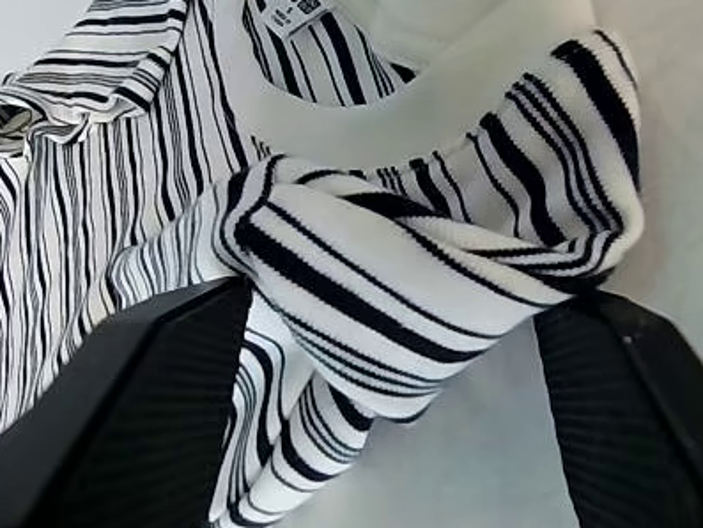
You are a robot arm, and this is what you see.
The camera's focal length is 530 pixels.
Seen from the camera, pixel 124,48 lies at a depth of 0.23 meters.
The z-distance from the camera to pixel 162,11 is 0.23 meters.
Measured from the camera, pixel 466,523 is 0.11 meters away.
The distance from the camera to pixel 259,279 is 0.09 meters.
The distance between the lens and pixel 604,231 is 0.08 meters.
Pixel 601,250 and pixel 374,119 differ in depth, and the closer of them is pixel 601,250.
